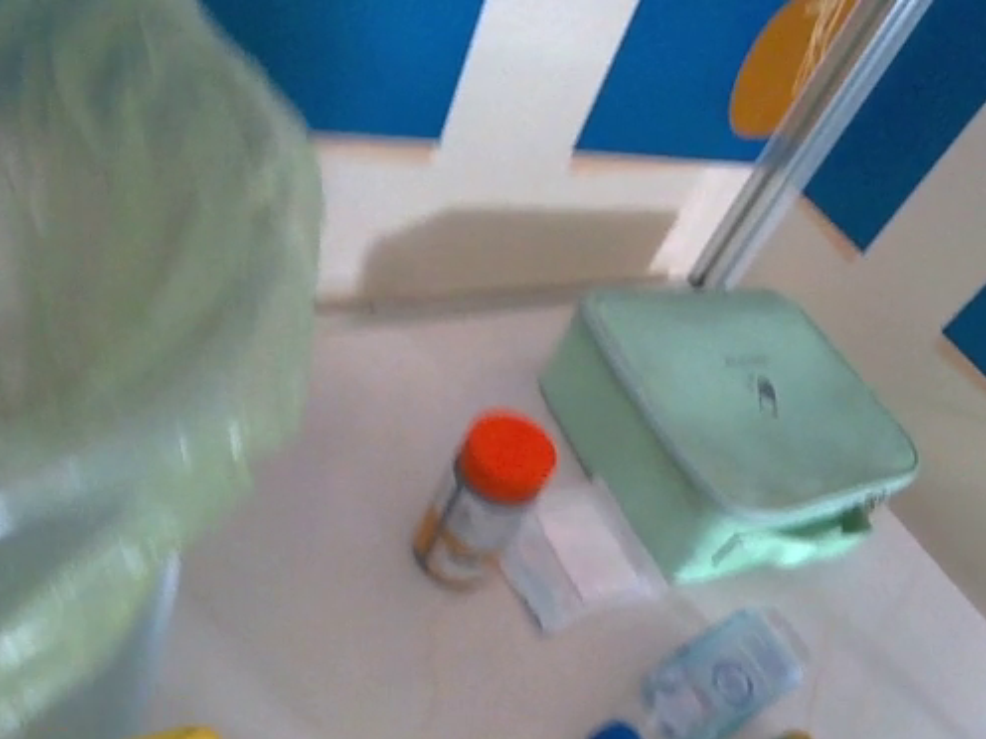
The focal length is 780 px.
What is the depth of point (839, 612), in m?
0.620
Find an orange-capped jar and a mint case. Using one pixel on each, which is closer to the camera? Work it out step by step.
Orange-capped jar: pixel (488, 495), depth: about 41.5 cm
Mint case: pixel (736, 426), depth: about 56.6 cm
Depths: 41.5 < 56.6
Closer to the camera: orange-capped jar
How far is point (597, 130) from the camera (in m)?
0.629
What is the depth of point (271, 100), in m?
0.213
